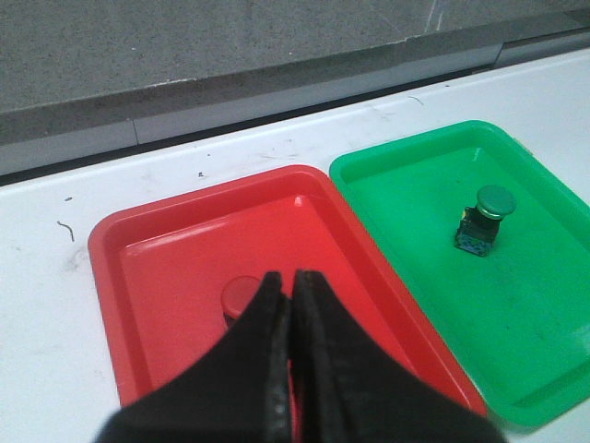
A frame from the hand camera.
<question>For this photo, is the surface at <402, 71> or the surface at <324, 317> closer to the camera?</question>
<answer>The surface at <324, 317>.</answer>
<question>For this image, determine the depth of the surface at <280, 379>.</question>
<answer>Approximately 2.9 in.</answer>
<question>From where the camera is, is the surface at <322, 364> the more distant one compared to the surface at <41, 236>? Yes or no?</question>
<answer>No.</answer>
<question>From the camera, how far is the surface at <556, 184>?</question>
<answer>Approximately 21.5 in.</answer>
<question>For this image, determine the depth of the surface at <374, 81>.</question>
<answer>Approximately 26.0 in.</answer>
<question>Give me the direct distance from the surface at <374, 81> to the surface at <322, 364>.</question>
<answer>Approximately 24.7 in.</answer>
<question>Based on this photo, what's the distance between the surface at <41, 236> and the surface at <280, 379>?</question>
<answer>Approximately 18.7 in.</answer>
